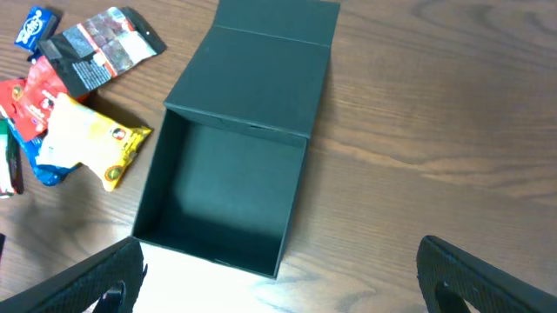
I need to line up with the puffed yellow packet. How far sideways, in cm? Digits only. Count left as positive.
27.9
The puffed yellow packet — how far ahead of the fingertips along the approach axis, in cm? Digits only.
31.2
